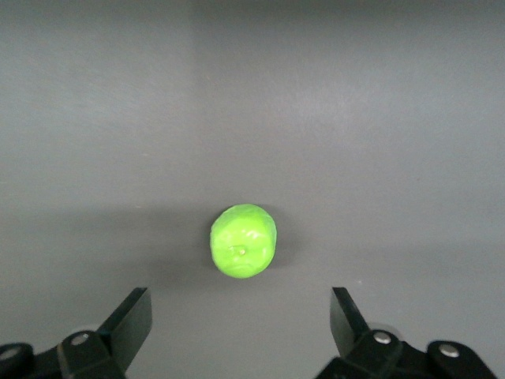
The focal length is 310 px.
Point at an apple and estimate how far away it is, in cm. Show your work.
Position in the image: (242, 241)
Edge pixels: (243, 204), (243, 278)
Apparent span = 278 - 204 = 74 px
Physical span ≈ 7.5 cm
Distance from the camera = focal length * physical span / apparent span = 310 * 7.5 / 74 = 31.4 cm
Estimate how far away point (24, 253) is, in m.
0.369
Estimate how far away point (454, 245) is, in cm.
37.0
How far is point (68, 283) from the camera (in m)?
0.375
